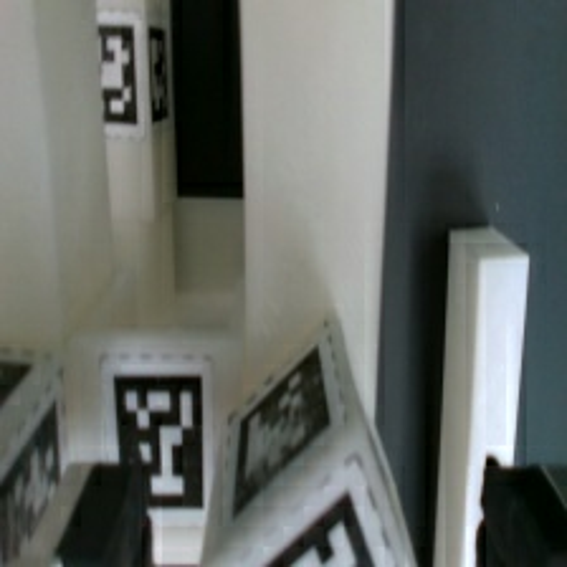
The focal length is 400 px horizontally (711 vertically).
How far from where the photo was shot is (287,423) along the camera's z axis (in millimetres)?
78

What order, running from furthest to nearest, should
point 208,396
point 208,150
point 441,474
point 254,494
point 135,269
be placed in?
point 441,474, point 208,150, point 135,269, point 208,396, point 254,494

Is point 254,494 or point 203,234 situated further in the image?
point 203,234

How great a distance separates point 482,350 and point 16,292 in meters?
0.164

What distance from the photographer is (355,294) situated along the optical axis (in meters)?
0.091

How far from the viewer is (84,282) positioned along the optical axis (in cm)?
10.0

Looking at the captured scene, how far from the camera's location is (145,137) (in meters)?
0.155

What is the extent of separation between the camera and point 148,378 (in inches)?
3.70

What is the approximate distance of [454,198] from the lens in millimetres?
191

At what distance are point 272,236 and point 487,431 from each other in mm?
133

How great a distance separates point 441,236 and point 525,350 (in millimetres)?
58

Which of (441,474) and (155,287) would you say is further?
(441,474)

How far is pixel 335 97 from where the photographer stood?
0.084 m

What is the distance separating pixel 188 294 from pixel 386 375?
10.1 centimetres

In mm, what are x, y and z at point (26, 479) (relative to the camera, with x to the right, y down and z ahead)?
(-51, 22, 78)

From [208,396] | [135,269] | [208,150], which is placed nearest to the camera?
[208,396]

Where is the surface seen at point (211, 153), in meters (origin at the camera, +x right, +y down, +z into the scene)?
(-0.035, -0.033, 0.183)

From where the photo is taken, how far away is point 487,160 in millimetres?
189

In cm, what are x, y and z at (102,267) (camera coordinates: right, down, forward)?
(-5.1, -0.2, 11.0)

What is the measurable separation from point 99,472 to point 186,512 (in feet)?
0.102

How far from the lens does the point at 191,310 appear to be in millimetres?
184

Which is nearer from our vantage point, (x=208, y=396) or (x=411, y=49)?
(x=208, y=396)

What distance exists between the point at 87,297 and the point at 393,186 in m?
0.136
